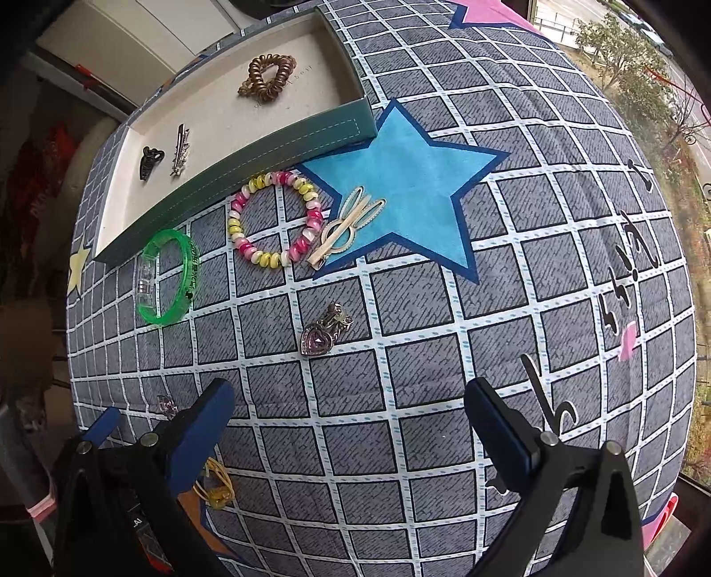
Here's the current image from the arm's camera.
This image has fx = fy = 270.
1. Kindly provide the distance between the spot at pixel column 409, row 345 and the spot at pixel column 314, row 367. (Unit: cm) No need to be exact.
5
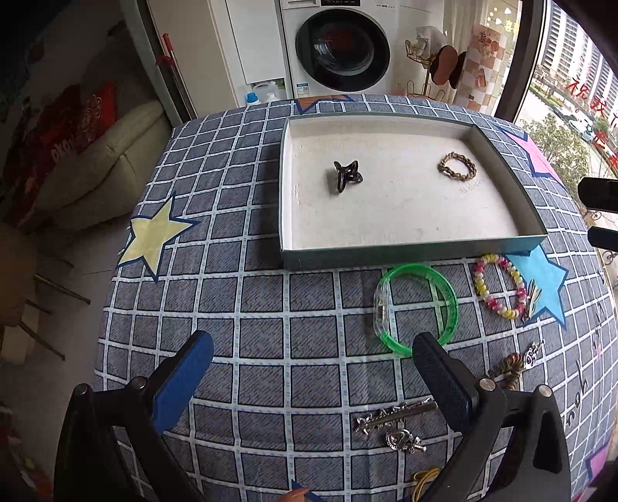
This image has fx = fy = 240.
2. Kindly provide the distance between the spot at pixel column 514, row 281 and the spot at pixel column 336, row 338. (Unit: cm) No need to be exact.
20
